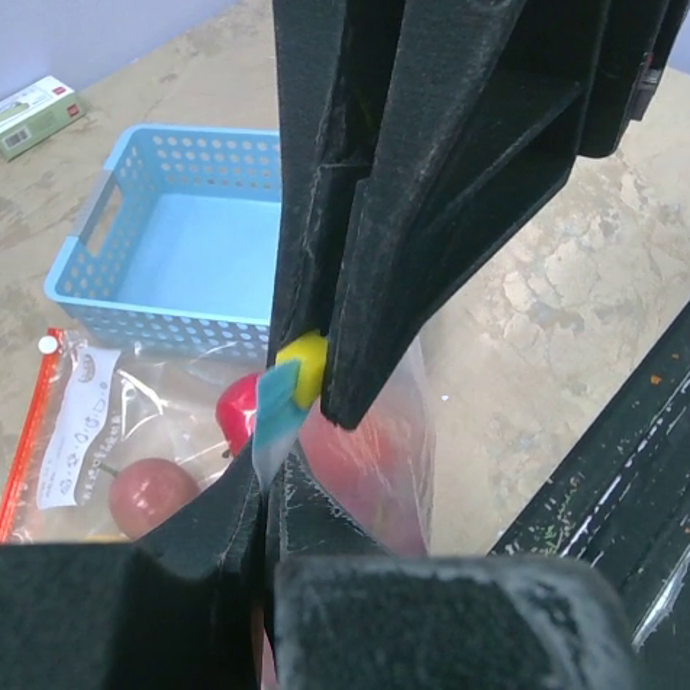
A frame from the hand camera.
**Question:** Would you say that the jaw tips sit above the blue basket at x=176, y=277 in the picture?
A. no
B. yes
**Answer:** A

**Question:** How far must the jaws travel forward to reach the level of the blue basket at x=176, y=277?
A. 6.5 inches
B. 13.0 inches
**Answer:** B

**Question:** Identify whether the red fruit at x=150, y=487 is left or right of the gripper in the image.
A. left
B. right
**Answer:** A

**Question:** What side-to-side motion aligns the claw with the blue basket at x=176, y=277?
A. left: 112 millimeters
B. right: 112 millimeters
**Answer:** A

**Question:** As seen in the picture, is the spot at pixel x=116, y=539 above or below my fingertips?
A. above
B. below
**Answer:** B

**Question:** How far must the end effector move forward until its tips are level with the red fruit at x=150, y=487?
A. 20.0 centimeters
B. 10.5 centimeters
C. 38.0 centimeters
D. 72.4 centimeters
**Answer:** B

